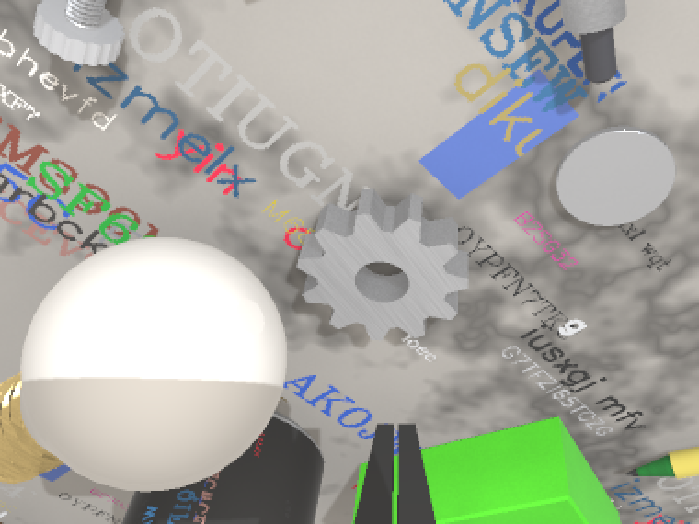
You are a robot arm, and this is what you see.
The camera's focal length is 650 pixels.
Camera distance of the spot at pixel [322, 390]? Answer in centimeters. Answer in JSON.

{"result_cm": 19.3}

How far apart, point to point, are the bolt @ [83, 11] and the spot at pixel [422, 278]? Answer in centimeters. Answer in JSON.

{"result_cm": 8.4}

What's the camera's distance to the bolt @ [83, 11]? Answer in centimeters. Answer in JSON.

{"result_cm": 11.5}

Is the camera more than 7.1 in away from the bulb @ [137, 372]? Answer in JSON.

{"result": false}

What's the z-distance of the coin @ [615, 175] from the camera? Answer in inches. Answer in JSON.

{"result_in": 5.1}

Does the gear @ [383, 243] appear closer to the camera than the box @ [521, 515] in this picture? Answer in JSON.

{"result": true}

